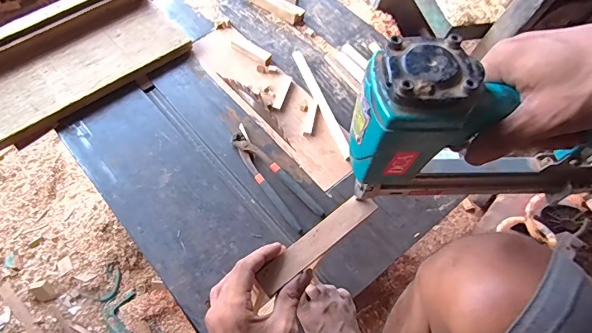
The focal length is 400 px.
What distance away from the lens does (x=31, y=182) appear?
1.385 meters

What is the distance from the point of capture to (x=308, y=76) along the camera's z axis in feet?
2.948

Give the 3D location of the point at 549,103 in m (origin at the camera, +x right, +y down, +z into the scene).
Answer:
(0.147, -0.036, 0.266)

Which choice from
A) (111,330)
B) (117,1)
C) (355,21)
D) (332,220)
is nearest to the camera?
(332,220)

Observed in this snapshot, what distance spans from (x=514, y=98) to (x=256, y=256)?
0.715 ft

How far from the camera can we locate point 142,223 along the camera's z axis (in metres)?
0.671

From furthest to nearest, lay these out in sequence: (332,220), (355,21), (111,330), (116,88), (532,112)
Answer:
(111,330)
(355,21)
(116,88)
(332,220)
(532,112)

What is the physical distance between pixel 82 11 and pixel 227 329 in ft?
2.786

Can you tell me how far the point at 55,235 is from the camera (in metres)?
1.260

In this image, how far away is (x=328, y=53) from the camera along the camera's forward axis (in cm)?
94.3

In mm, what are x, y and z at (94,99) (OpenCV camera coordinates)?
(-410, -136, 780)

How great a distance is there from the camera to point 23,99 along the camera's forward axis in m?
0.733

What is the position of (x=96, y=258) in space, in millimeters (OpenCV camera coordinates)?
(-636, 291, 1197)

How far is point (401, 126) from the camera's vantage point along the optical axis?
26.2cm

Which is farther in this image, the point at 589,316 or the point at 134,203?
the point at 134,203

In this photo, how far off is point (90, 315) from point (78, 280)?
11.6 cm

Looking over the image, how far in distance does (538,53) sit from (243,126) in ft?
1.908

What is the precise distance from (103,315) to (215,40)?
0.886 metres

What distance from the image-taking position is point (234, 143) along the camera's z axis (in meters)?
0.770

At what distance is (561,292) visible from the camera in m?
0.283

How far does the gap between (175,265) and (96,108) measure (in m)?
0.372

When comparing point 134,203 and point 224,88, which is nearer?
point 134,203
